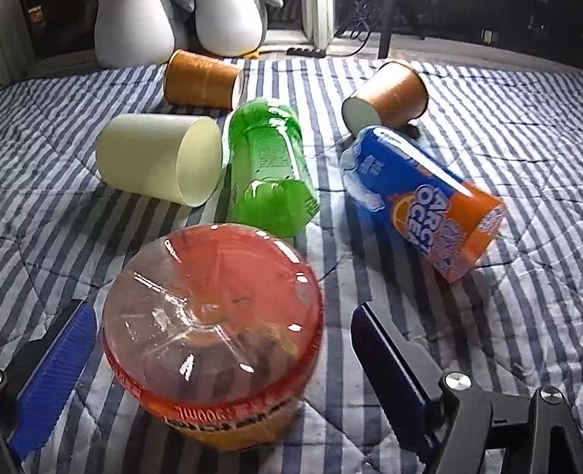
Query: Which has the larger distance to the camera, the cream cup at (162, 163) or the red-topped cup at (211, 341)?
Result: The cream cup.
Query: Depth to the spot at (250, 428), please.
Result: 123 millimeters.
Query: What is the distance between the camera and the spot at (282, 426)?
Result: 157 millimeters.
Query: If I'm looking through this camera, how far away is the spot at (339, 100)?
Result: 440 millimeters.
